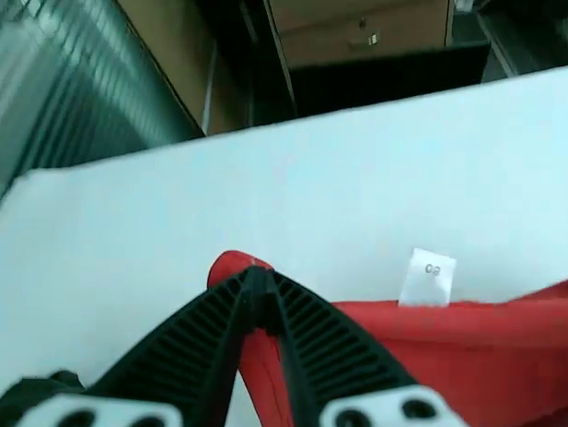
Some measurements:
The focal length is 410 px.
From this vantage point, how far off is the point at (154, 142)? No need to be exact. 1189 mm.
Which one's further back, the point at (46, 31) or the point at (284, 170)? The point at (46, 31).
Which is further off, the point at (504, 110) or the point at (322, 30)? The point at (322, 30).
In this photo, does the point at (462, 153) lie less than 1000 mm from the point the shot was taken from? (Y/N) Y.
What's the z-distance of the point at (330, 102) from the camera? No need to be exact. 1225 mm.
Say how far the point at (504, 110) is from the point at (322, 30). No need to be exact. 847 mm.
